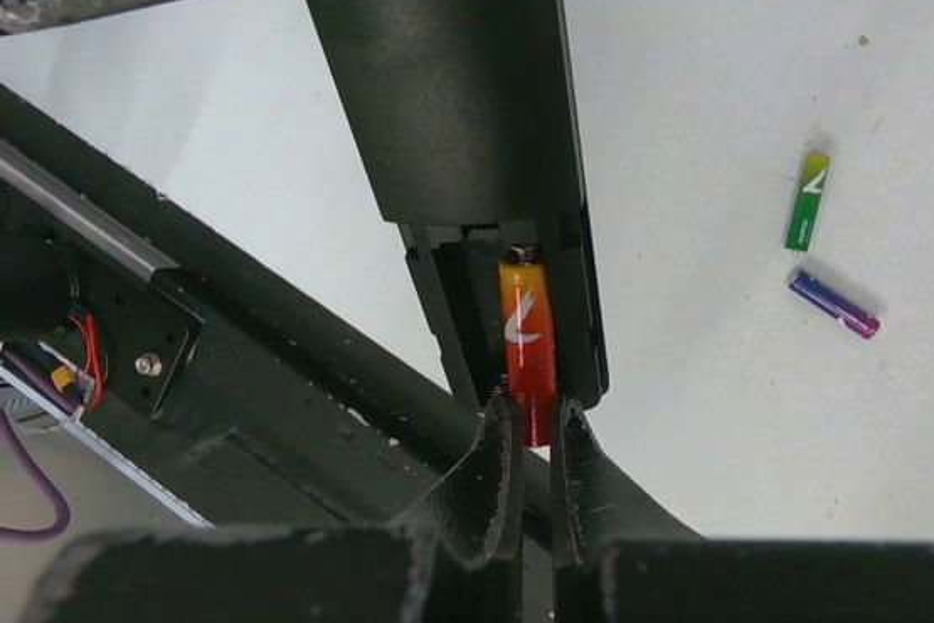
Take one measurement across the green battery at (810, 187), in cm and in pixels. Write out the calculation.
Actual size ≈ 4.2 cm
Opposite edges: (795, 249), (819, 154)
Size in pixels = √((819 − 795)² + (249 − 154)²) = 98 px
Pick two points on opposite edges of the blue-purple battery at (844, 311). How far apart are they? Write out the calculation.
Actual size ≈ 4.4 cm
Opposite edges: (793, 277), (876, 332)
Size in pixels = √((876 − 793)² + (332 − 277)²) = 100 px
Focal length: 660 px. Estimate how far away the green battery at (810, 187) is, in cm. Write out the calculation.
Distance from the camera = focal length × actual size ÷ size in pixels = 660 × 4.2 ÷ 98 = 28.3 cm
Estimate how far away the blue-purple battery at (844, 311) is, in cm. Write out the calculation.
Distance from the camera = focal length × actual size ÷ size in pixels = 660 × 4.4 ÷ 100 = 29.0 cm
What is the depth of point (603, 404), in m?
0.34
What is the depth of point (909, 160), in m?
0.29
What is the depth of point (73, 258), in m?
0.38
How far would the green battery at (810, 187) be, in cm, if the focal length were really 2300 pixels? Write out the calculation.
Distance from the camera = focal length × actual size ÷ size in pixels = 2300 × 4.2 ÷ 98 = 98.6 cm
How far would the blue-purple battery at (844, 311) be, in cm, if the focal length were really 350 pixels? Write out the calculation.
Distance from the camera = focal length × actual size ÷ size in pixels = 350 × 4.4 ÷ 100 = 15.4 cm
